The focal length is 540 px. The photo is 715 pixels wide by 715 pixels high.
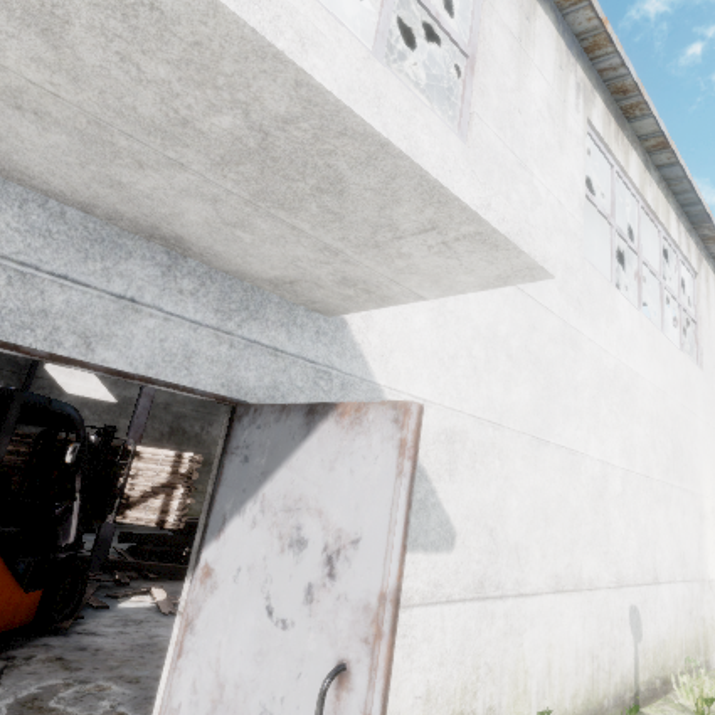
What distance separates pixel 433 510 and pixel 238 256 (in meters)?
2.29

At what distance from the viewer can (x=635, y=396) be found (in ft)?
22.7

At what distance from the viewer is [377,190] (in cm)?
181

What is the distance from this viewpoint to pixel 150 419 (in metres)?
19.2

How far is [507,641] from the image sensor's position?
4.40m

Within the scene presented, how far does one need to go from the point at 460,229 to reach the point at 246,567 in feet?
5.45

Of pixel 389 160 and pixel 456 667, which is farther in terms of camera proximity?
pixel 456 667

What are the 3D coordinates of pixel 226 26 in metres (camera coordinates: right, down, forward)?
(-0.30, -0.77, 1.23)

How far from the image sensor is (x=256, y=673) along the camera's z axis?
7.25ft

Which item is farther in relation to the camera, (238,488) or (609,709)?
(609,709)

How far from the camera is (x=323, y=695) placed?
72.3 inches

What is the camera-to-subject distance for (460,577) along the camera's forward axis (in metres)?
4.04

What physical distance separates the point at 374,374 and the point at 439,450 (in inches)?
33.8

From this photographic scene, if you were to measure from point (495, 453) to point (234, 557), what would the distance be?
2585mm

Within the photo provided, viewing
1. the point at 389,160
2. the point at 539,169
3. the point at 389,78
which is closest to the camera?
the point at 389,160

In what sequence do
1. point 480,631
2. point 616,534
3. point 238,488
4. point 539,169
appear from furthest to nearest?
point 616,534 > point 539,169 > point 480,631 > point 238,488

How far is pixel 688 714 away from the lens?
20.2ft

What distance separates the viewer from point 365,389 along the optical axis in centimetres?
349

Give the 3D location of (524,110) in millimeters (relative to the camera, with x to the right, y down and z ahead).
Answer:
(1770, -2631, 5318)

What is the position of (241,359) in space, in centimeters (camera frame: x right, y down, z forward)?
(-58, -1, 290)

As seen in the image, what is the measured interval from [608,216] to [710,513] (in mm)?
5904

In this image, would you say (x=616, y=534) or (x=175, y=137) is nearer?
(x=175, y=137)

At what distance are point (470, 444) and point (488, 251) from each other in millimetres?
2442
